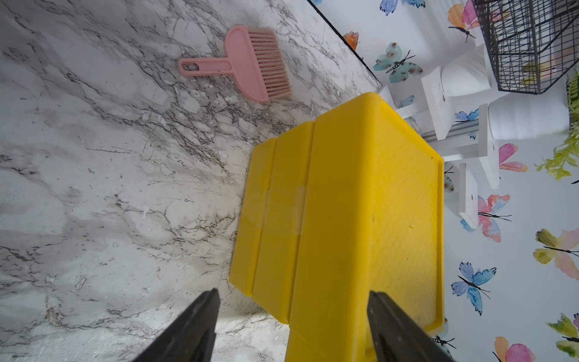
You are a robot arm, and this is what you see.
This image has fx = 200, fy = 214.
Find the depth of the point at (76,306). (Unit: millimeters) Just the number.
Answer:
207
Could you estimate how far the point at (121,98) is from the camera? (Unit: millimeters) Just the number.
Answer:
241
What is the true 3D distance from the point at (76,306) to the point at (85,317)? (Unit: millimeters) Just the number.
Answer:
15
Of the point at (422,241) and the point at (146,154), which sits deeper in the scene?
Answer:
point at (146,154)
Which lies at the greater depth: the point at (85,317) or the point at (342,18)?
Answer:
point at (342,18)
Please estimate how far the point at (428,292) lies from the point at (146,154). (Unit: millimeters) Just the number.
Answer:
358
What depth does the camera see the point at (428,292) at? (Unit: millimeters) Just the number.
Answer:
216
